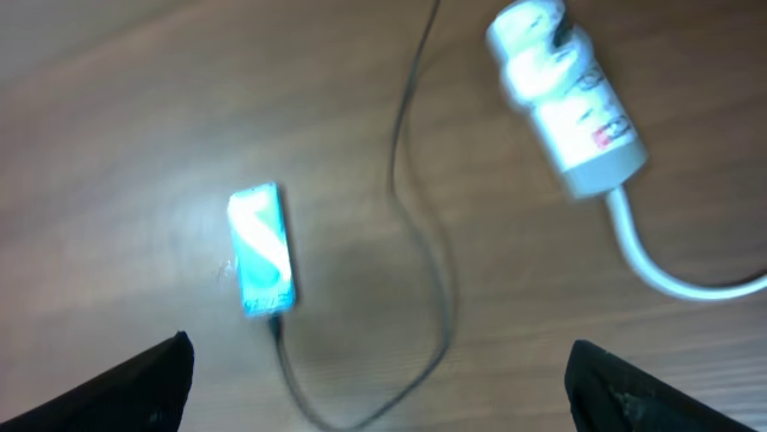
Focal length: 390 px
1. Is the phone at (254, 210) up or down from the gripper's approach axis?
down
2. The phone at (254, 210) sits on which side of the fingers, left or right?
left
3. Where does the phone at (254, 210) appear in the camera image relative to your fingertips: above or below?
above
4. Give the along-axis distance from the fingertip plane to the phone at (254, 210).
36.1 cm
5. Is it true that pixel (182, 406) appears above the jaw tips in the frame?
no
